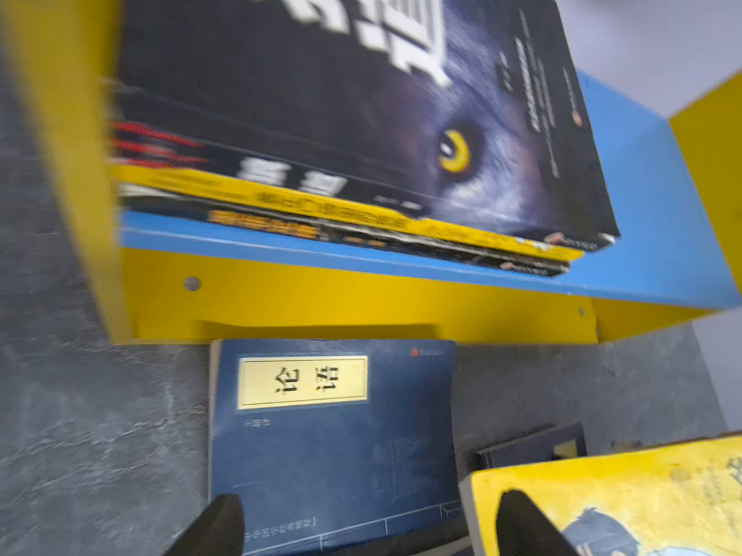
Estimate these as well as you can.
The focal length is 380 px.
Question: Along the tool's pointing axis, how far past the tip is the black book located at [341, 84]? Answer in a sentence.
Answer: To be level with the black book located at [341, 84], the gripper must still advance 3.1 inches.

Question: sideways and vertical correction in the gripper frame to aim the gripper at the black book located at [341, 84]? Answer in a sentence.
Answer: To center the black book located at [341, 84] on the tool axis, the gripper moves 0.2 inches left and 3.6 inches up.

